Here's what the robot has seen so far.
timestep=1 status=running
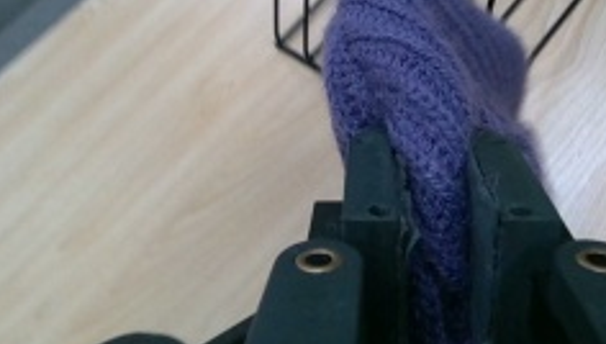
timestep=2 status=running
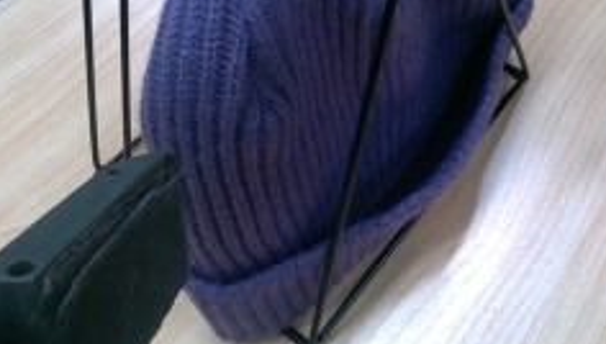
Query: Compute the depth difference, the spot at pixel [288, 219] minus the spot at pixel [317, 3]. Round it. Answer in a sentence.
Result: Relative to the camera, the spot at pixel [288, 219] is deeper than the spot at pixel [317, 3] by 4 cm.
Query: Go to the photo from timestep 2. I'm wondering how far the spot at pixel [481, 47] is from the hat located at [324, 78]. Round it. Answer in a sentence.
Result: The 3D distance between the hat located at [324, 78] and the spot at pixel [481, 47] comes to 12 cm.
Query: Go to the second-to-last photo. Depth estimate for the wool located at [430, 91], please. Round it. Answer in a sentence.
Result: The depth at the wool located at [430, 91] is 10 cm.
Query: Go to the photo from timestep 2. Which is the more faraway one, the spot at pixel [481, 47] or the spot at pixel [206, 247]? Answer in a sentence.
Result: When the spot at pixel [481, 47] and the spot at pixel [206, 247] are compared by camera distance, the farther is the spot at pixel [481, 47].
